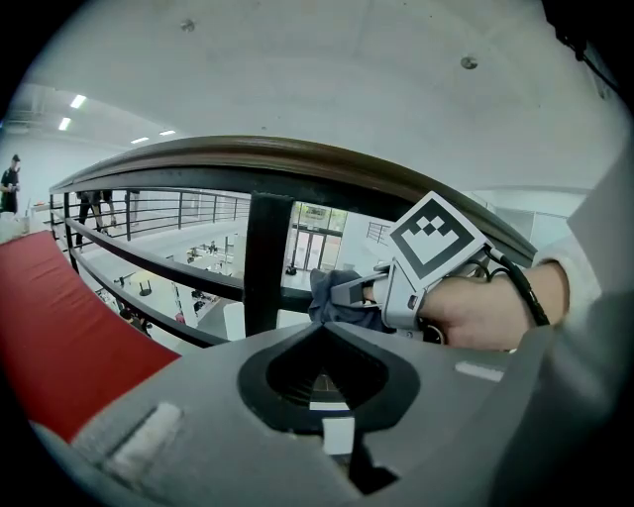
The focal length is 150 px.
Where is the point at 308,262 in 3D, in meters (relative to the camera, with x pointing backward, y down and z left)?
(-8.583, 0.682, 0.728)

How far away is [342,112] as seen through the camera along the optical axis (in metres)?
2.809

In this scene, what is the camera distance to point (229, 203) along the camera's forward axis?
14.963 feet

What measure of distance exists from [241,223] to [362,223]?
5.915 m

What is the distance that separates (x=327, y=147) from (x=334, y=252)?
27.494ft

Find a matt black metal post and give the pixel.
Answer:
(266, 256)

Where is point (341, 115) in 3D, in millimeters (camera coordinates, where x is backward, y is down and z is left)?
(-2902, -3329, -489)

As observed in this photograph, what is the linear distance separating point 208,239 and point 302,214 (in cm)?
514.0

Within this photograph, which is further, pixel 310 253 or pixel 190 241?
pixel 310 253

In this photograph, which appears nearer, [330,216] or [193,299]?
[193,299]

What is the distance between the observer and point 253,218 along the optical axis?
18.9 cm

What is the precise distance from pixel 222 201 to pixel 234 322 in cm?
395.7

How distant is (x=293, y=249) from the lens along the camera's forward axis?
832.2 cm

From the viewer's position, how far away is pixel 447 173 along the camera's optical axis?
2791 millimetres

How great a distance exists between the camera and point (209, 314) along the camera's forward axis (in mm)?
3904

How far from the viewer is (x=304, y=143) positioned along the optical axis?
15.5 centimetres

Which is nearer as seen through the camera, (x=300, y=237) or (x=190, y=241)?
(x=190, y=241)

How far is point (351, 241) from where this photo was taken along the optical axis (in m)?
8.145
